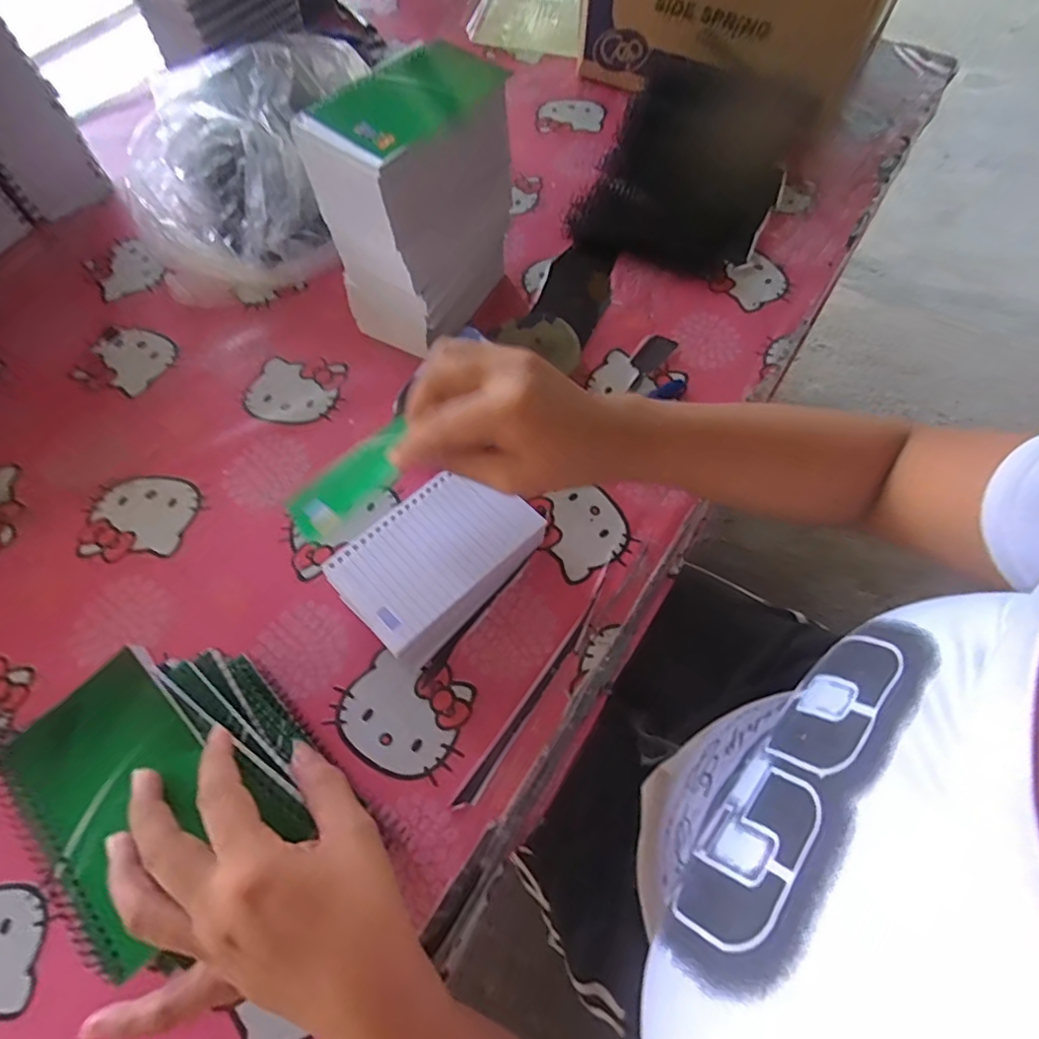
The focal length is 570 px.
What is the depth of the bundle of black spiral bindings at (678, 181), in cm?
58.5
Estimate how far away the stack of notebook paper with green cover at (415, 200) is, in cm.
46.2
